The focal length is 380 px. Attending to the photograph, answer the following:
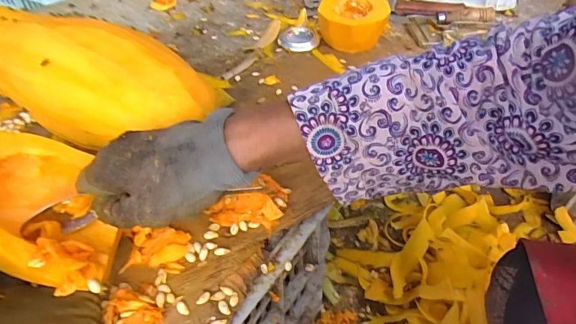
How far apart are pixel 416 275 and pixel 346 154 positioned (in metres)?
0.433

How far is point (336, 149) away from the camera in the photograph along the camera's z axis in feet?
0.838

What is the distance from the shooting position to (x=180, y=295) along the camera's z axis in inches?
12.10

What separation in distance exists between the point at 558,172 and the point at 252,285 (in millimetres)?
244

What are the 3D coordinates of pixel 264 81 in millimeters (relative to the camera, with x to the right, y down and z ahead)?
(-32, -109, 511)

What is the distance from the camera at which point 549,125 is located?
0.223 m

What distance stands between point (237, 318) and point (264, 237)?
7.1 centimetres

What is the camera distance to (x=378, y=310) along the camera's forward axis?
586 millimetres

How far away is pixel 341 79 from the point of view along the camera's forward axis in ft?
0.853

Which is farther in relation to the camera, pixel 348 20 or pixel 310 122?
pixel 348 20

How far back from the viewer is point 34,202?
0.941 feet

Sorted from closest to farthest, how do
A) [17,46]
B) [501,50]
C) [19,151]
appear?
[501,50], [19,151], [17,46]

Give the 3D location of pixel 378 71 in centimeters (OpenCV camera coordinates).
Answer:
(6.1, -6.1, 25.2)

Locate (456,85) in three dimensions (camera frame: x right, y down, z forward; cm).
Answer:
(10.9, -5.0, 24.1)

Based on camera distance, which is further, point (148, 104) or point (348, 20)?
point (348, 20)

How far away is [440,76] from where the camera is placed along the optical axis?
0.241 meters

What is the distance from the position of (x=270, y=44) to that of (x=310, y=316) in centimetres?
39.6

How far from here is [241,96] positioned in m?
0.489

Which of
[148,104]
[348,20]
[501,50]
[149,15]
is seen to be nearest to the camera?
[501,50]

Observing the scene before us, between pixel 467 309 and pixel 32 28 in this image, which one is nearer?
pixel 32 28

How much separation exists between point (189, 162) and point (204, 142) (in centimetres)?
1.5

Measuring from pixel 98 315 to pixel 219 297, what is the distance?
0.278 ft

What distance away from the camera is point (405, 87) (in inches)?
9.70
